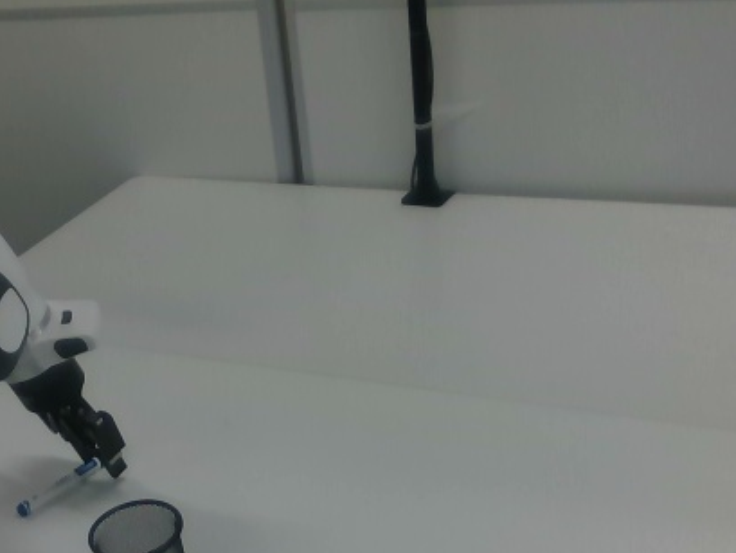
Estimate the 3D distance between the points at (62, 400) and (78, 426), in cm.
4.3
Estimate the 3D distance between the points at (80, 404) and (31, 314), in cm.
12.4
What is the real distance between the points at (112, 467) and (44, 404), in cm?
12.3
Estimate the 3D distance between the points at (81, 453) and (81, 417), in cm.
11.0
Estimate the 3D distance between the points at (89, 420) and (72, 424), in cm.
3.6
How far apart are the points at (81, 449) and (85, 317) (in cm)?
21.4
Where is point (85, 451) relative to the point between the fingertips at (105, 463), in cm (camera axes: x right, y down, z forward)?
-2.5, -1.5, 0.9
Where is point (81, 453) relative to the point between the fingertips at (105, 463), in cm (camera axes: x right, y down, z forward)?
-2.9, -1.3, 0.6
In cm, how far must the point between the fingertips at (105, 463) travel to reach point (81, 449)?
3.3
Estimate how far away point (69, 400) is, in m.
1.176
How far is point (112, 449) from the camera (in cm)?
121.3
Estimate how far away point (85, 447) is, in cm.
129.3
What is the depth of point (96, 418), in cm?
118.0
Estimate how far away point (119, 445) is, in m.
1.217
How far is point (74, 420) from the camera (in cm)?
119.5
